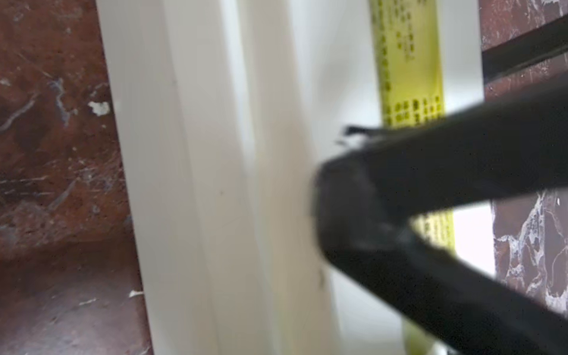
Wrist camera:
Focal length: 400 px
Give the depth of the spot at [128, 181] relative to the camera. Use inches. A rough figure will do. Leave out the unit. 6
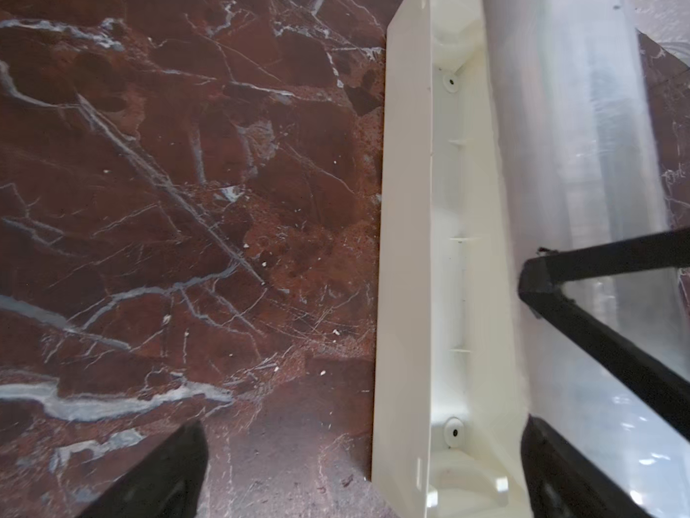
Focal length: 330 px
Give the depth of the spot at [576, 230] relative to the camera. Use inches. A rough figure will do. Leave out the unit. 5
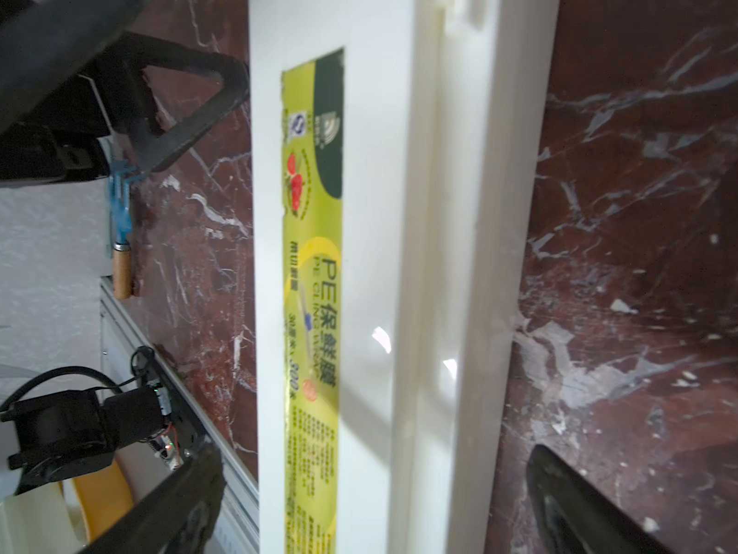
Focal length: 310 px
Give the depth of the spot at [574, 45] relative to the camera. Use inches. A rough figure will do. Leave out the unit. 5
